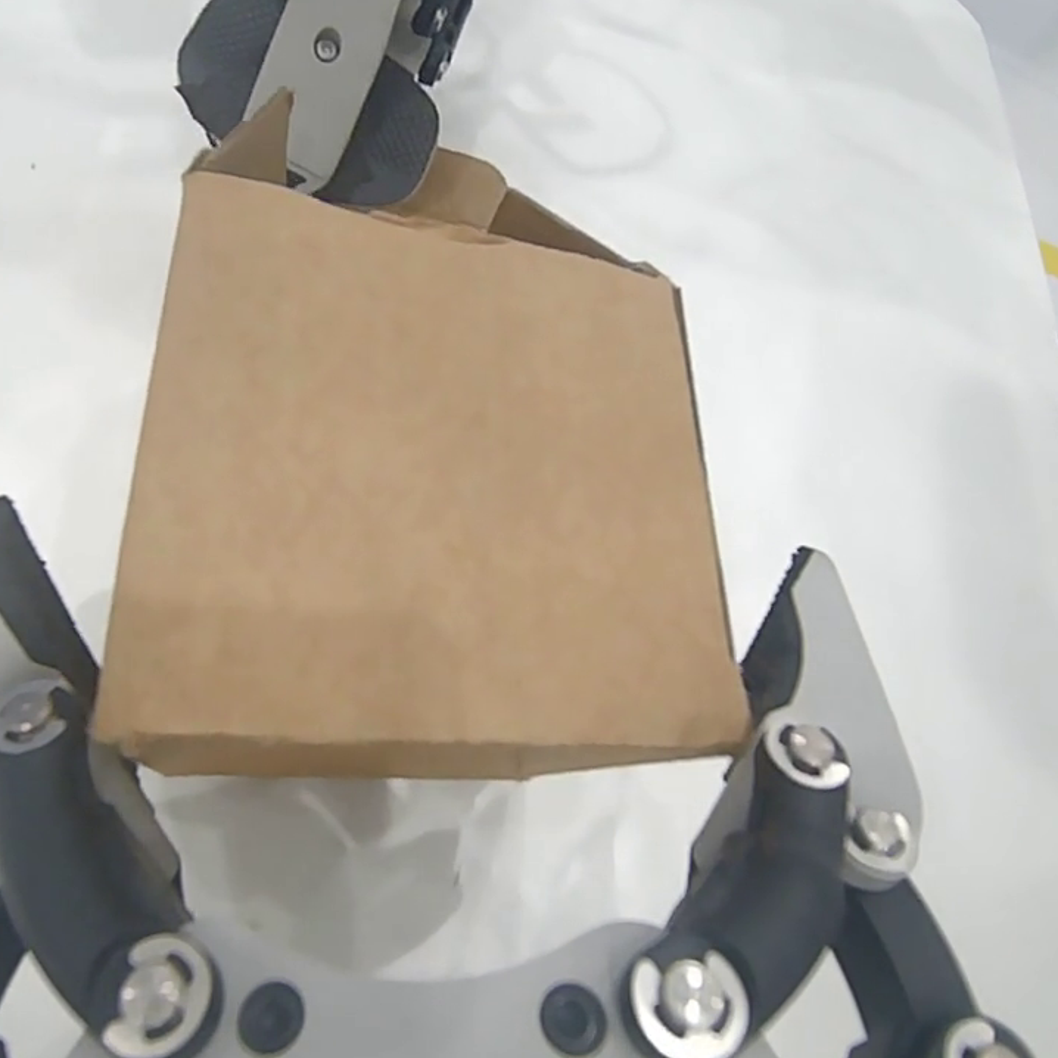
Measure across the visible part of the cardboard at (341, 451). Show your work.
True size ≈ 8.2 cm
Edges: (143, 422), (709, 505)
Apparent size = √((709 − 143)² + (505 − 422)²) = 572 px
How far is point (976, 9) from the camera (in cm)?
180.6
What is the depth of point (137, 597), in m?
0.082
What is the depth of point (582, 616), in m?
0.094
